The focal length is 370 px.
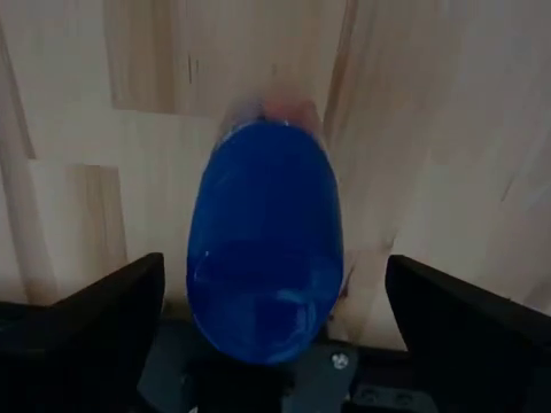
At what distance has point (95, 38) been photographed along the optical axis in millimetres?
147

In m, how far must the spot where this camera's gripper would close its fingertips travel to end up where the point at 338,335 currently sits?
0.12

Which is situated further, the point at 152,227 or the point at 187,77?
the point at 152,227

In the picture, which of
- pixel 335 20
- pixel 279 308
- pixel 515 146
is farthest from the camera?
pixel 515 146

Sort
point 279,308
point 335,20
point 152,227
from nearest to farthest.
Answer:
point 279,308, point 335,20, point 152,227

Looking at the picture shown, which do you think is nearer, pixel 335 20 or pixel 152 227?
pixel 335 20

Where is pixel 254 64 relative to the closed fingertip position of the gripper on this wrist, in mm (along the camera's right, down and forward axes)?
(-11, -78, 42)

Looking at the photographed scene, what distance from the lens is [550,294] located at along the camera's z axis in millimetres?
207

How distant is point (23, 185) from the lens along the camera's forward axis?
7.12 inches

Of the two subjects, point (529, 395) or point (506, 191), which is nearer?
point (529, 395)

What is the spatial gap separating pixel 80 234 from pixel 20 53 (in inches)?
3.64

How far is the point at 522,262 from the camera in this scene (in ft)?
0.65

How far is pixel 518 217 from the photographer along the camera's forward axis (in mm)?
184

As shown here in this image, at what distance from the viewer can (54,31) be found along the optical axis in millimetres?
145

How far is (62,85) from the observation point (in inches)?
6.13

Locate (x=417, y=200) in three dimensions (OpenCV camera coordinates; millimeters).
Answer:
(67, -3, 181)

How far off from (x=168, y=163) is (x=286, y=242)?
0.11 metres

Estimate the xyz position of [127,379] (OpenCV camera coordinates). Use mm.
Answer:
(-32, 38, 79)

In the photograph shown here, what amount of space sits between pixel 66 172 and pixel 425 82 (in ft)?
0.55

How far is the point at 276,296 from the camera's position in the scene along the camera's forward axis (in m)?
0.09

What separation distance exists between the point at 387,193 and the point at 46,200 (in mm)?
172

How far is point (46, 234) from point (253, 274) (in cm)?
16.5

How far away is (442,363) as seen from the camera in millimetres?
86

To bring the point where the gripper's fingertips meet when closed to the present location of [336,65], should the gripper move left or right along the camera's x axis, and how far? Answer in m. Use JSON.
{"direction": "right", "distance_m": 0.022}

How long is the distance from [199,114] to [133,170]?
0.04 metres

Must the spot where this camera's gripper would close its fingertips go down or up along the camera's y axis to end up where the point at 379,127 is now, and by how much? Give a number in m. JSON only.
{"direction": "up", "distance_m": 0.054}

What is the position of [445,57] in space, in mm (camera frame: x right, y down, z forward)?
(66, -58, 149)
